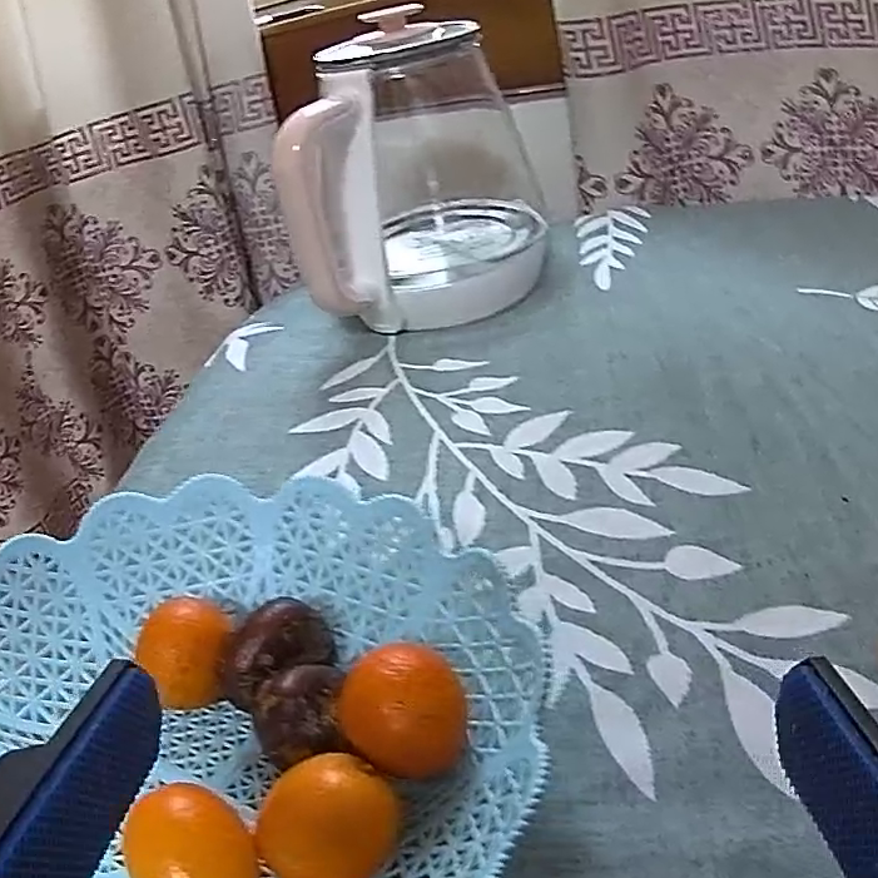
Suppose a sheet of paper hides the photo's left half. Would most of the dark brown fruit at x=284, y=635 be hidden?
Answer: Yes.
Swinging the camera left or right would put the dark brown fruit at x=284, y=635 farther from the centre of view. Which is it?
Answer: Right.
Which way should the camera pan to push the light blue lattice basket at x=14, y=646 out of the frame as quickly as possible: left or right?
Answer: Right.
